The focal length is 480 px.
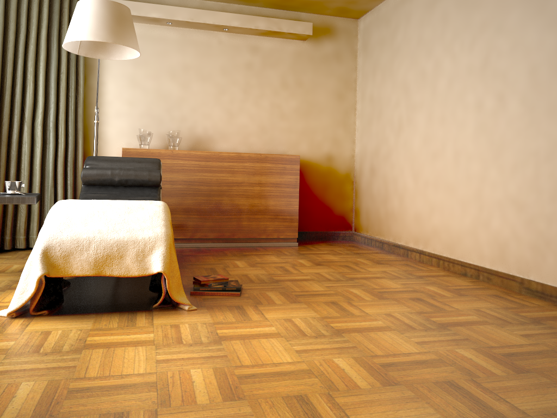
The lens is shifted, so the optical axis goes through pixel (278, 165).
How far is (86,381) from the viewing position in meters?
1.53

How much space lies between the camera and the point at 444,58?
3816 millimetres

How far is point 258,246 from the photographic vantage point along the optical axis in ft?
15.2

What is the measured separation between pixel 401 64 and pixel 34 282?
3533 millimetres

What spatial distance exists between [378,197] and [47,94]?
3.21 meters

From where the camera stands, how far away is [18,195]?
2.86 m

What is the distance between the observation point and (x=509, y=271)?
306 cm

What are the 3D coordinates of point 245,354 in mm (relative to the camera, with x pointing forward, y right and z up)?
(1799, -123, -707)

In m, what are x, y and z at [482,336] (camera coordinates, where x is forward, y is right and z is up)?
(2.09, 0.89, -0.74)

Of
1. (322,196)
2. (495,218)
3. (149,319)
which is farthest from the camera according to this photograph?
(322,196)

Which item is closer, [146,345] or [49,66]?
[146,345]

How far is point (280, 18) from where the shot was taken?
5168 mm

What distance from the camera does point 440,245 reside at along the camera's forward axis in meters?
3.77

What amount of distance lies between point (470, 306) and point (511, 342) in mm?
568

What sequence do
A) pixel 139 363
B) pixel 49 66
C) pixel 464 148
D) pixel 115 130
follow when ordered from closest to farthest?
pixel 139 363
pixel 464 148
pixel 49 66
pixel 115 130

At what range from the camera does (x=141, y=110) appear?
15.7ft

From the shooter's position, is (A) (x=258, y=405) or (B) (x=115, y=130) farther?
(B) (x=115, y=130)

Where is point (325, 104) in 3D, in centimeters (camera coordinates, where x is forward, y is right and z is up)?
(529, 52, 67)

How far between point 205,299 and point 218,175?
203 centimetres

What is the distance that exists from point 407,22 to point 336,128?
55.1 inches

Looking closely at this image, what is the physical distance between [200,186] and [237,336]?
2.58 metres

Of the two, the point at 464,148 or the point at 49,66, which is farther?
the point at 49,66

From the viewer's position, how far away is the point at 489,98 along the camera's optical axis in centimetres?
329
